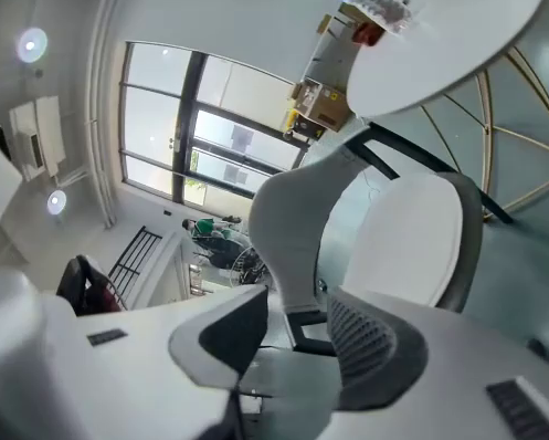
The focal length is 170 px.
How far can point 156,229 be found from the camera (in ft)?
13.188

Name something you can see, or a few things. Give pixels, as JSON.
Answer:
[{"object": "cushion", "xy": [414, 244]}]

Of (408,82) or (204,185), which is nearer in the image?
(408,82)

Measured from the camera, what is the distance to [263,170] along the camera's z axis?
336.5 cm

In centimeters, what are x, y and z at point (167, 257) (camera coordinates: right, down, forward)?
(-263.4, 93.6, 379.6)

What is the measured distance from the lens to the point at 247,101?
2.529m

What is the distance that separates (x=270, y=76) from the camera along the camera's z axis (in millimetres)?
2246

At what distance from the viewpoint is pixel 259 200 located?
543 mm

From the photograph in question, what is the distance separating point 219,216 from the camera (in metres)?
4.054

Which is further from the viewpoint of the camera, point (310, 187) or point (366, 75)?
point (310, 187)

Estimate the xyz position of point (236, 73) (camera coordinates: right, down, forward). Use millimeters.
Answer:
(-702, -2458, 2230)

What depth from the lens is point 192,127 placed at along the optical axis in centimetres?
277.8

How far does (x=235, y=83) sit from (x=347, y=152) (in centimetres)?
306.0

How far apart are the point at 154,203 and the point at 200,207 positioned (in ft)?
3.678

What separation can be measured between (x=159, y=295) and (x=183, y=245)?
56.22 inches

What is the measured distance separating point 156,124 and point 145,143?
0.532 meters

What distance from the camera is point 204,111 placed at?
263.1 cm

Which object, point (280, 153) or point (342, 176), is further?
point (280, 153)
